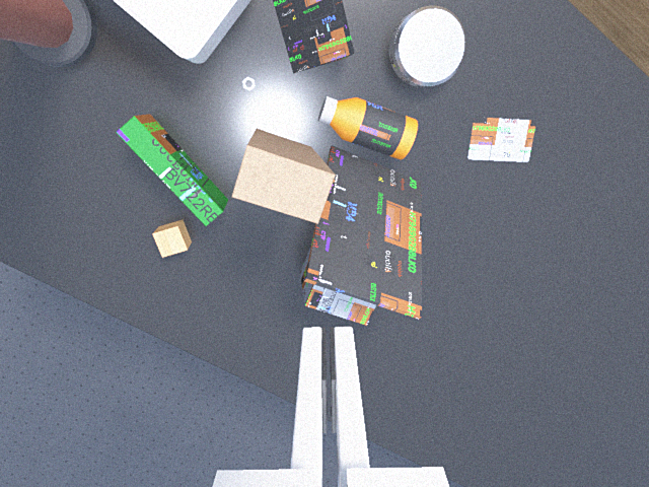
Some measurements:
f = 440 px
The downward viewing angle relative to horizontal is 71°.
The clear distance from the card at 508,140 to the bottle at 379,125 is 87 millimetres.
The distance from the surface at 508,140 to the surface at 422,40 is 182 millimetres.
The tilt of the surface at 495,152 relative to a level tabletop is 0°.
